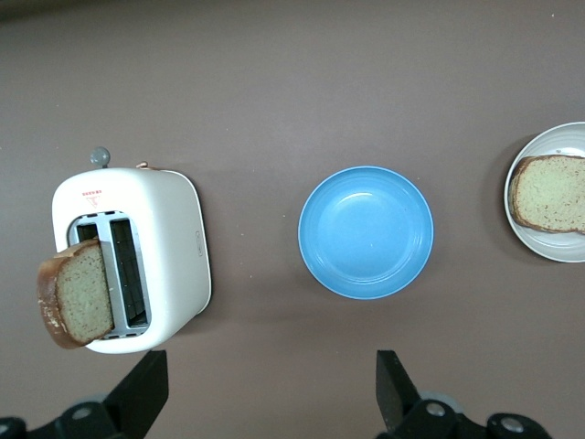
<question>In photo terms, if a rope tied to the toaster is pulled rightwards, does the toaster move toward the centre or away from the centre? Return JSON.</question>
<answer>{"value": "toward the centre"}</answer>
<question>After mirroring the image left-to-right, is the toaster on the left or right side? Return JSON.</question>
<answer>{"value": "right"}</answer>
